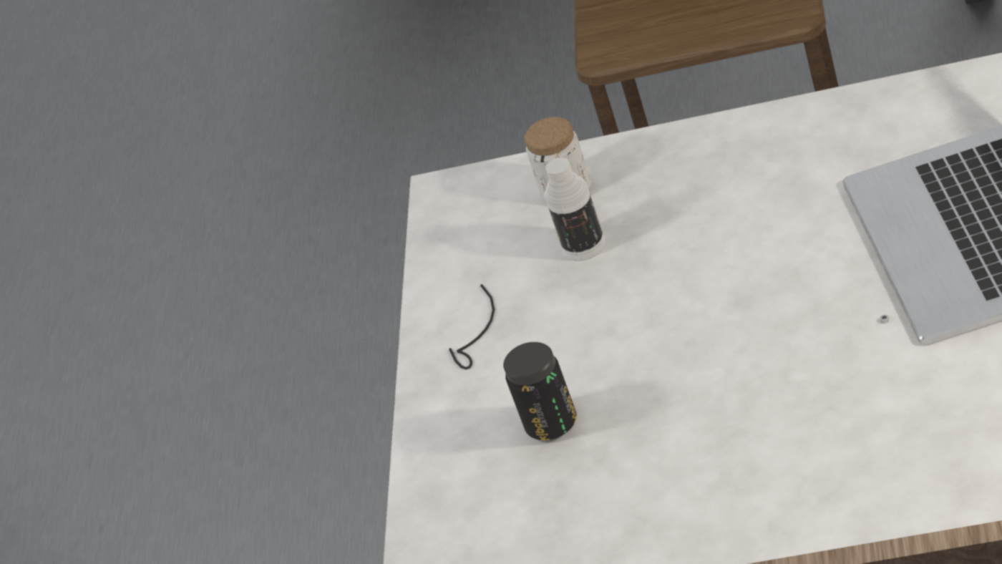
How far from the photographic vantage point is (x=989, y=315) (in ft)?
8.442

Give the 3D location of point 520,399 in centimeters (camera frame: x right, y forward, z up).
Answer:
(2.2, 259.0, -13.3)

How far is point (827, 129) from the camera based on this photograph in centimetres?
291.3

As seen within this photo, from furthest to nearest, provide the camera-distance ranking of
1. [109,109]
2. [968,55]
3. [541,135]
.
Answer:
[109,109], [968,55], [541,135]

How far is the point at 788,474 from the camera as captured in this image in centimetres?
249.5

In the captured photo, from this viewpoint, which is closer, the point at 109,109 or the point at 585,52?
the point at 585,52

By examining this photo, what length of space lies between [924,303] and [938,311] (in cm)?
2.2

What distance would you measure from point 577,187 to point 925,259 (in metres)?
0.432

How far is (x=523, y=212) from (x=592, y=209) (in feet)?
0.519

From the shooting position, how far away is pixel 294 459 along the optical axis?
13.543 ft

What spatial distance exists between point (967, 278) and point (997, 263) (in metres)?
0.039

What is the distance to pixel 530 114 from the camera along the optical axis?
4703 millimetres

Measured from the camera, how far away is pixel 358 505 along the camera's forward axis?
3.994 metres

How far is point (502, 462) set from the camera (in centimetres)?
262.9

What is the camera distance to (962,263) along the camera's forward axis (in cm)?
264.7

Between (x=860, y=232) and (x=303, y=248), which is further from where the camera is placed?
(x=303, y=248)

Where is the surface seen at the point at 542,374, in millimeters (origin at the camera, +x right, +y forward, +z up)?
(47, 2568, -104)
